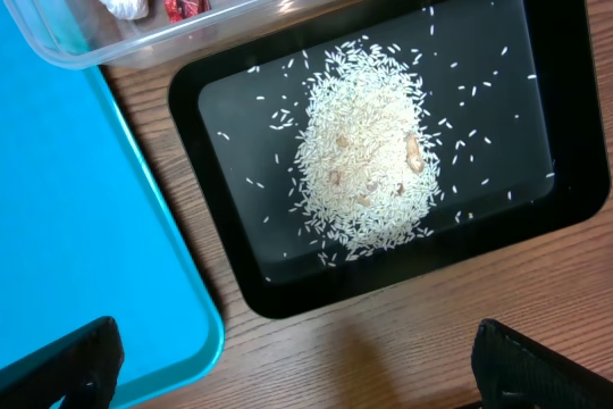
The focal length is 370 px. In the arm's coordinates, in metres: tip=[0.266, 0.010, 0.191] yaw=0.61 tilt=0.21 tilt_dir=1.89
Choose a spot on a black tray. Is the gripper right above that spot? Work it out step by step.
Black tray: at (537, 115)
Going straight down, the gripper lands at: (281, 192)
Offset right in the picture ≈ 0.196 m
Offset up in the picture ≈ 0.058 m
Picture right, in the arm's axes = (cos(yaw), sin(yaw)) = (cos(0.61), sin(0.61)) = (0.820, 0.573)
Picture up, in the arm's axes = (-sin(yaw), cos(yaw)) = (-0.573, 0.820)
Move = offset right * picture right + offset up * picture up = 0.196 * (0.820, 0.573) + 0.058 * (-0.573, 0.820) = (0.127, 0.160) m
Goal = tip + move = (0.266, 0.010) + (0.127, 0.160) = (0.393, 0.170) m
Length of the move = sqrt(0.127^2 + 0.160^2) = 0.204 m
Lined up (within 0.02 m)? 0.204 >= 0.02, so no
